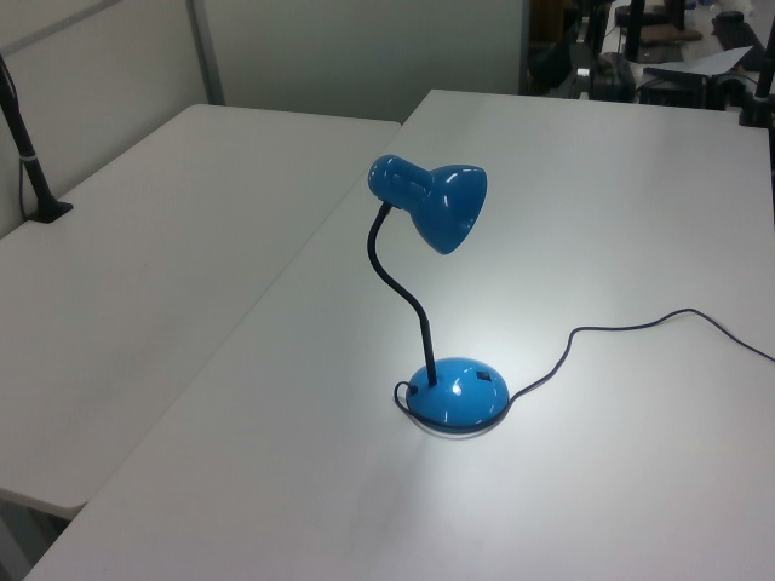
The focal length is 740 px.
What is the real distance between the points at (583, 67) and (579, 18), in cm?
7.0
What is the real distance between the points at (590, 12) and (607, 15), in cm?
5.1
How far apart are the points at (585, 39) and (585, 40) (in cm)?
0.4
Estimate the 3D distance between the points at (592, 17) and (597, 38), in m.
0.04
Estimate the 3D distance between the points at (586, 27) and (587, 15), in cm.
1.5
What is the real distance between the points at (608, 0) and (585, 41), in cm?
5.6
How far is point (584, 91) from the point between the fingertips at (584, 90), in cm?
0.7
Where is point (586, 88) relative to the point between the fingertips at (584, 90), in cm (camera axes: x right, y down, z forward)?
-0.1, 0.2, -1.5
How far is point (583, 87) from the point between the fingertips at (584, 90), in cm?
1.6
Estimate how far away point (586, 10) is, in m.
0.94
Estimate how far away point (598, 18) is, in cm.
96.6
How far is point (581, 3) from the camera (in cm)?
94.2
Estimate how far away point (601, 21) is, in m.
0.96
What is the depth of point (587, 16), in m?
0.95
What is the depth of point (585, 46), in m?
0.95
